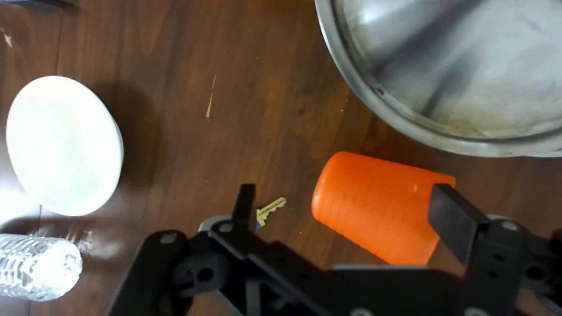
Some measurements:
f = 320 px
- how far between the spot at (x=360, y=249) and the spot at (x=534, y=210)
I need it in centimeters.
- 14.0 centimeters
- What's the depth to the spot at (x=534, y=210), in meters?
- 0.253 meters
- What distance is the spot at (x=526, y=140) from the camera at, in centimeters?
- 16.9 centimeters
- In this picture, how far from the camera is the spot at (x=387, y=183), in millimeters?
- 221 millimeters
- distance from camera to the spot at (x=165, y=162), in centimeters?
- 32.8 centimeters
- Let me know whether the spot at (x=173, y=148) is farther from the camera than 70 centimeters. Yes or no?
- no
